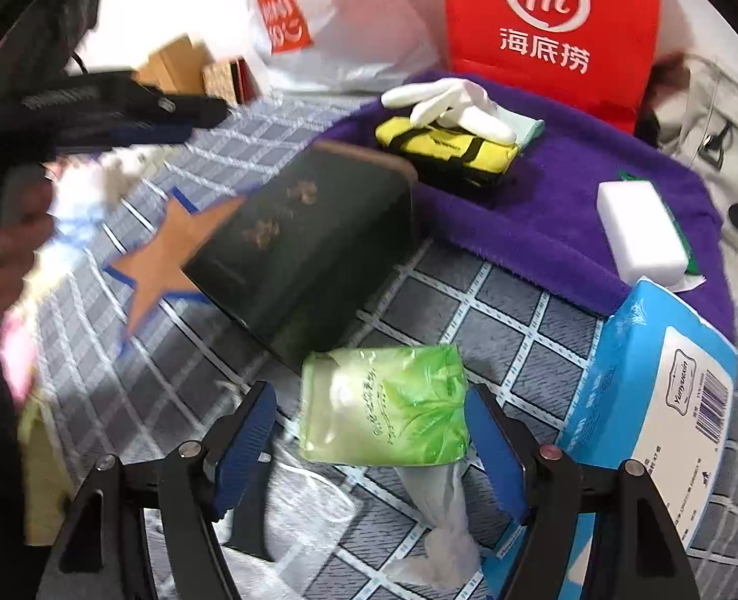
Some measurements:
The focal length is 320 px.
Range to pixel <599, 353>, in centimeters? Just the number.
14

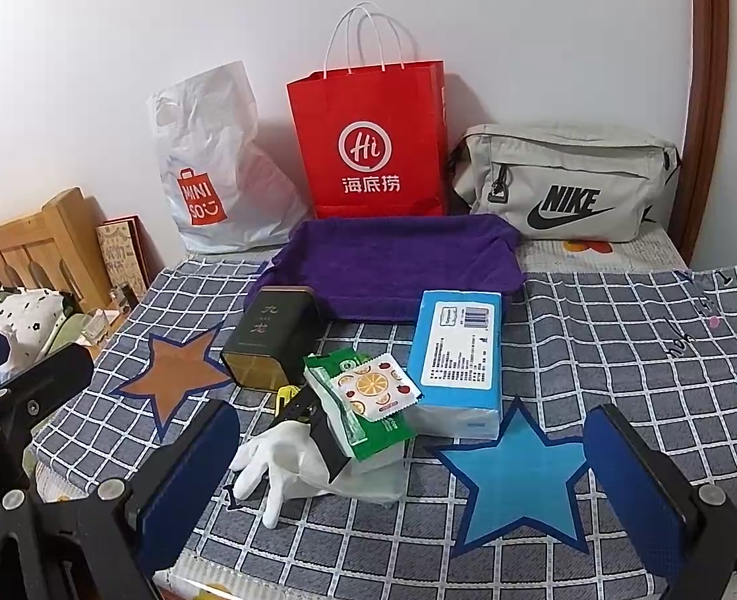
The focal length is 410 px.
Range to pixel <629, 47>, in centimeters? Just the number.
49

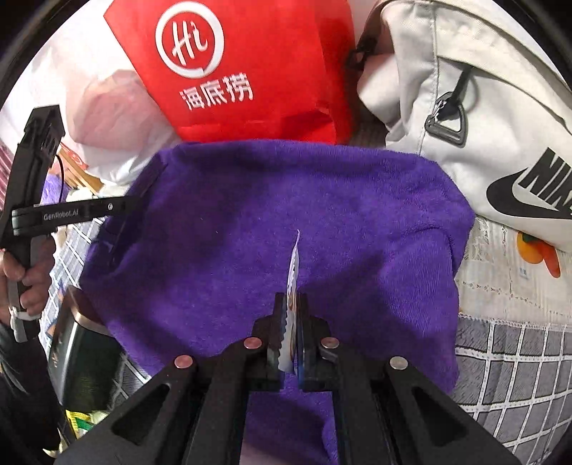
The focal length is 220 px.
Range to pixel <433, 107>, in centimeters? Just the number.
11

